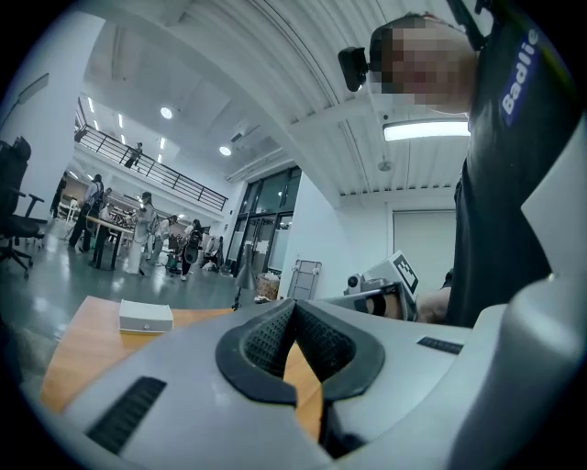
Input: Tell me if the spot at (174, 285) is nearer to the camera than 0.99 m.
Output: No
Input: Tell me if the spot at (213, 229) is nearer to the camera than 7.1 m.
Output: Yes
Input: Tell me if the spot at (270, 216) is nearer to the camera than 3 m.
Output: No
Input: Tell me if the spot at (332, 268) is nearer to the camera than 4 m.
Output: Yes
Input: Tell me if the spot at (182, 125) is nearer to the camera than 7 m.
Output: Yes
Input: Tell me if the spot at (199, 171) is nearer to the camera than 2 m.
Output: No
